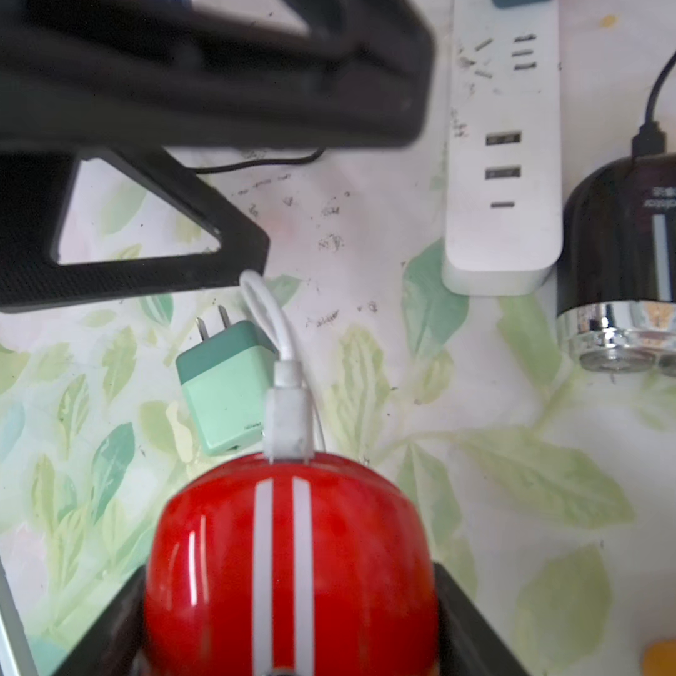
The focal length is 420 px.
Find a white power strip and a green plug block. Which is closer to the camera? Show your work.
White power strip: at (507, 134), depth ~ 16.7 cm
Green plug block: at (227, 368), depth ~ 18.9 cm
Compare the depths: 16.7 < 18.9
Closer: white power strip
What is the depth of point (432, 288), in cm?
18.8
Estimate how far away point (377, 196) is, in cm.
20.6
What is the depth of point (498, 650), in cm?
6.3
